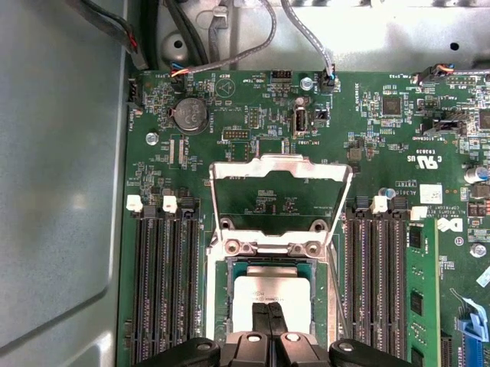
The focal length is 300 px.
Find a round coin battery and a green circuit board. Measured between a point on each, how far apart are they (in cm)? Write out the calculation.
Round coin battery: at (190, 113), depth ≈ 18.2 cm
Green circuit board: at (253, 115), depth ≈ 18.6 cm
Gap in the image plane ≈ 3.8 cm
Depth gap = 18.6 - 18.2 = 0.4 cm
Straight-line distance = sqrt(gap in the image plane^2 + depth gap^2) = sqrt(3.8^2 + 0.4^2) = 3.8 cm
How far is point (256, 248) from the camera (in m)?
0.17
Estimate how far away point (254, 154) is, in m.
0.18
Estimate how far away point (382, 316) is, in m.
0.17
